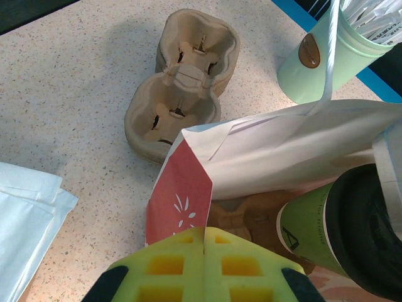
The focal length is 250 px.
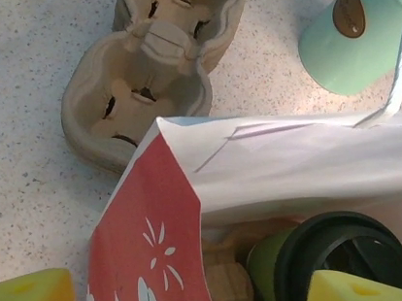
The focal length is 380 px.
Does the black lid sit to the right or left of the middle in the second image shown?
Right
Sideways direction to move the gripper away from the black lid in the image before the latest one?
Left
